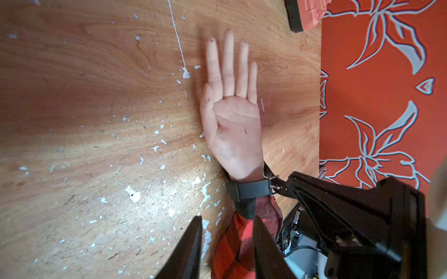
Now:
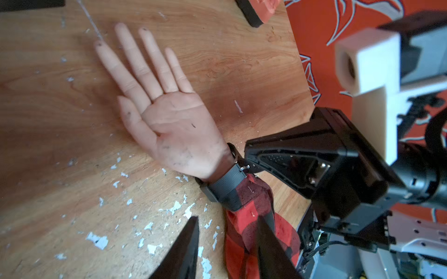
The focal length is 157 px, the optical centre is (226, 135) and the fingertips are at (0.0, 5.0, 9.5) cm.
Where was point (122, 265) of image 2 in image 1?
[147, 221]
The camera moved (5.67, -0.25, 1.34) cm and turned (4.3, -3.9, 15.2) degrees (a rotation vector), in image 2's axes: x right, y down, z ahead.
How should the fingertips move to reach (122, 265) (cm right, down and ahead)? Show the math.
Match in image 1: (147, 221)
Lens distortion: small
Without the rotation = (147, 221) rotated by (-4.3, 3.9, -15.2) degrees = (183, 251)
Parallax in x = 183 - 122 = 61 px
Pixels from centre = 183 - 226 = -43 px
Depth = (focal length · move right - pixels from centre · move ahead) / parallax = (157 · 5.67 - (-43) · 1.34) / 61 = (890.19 - (-57.62)) / 61 = 947.81 / 61 = 15.5 cm
Right of the camera ≈ -10.3 cm
Down from the camera ≈ 12.2 cm
Offset = (right, down, depth) - fingertips = (-10.3, 12.2, 15.5) - (0.0, 5.0, 9.5) = (-10.3, 7.2, 6.0) cm
Between the fingers? no
